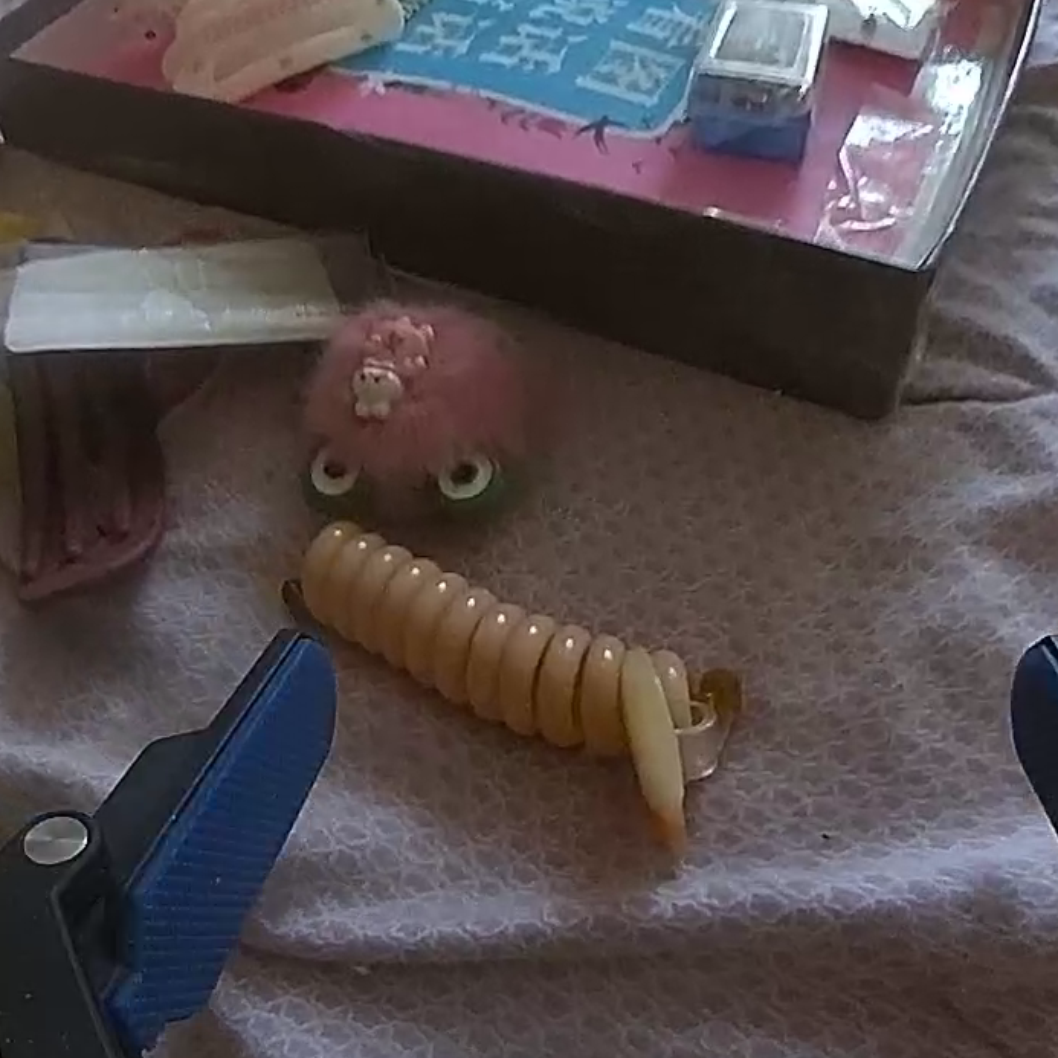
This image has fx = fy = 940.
Which of the two, the pink furry clip located at x=422, y=411 or the orange spiral hair clip located at x=548, y=680, is further from the camera?

The pink furry clip

Before I do anything, I need to know how wide the pink furry clip located at x=422, y=411 is.

~0.040 metres

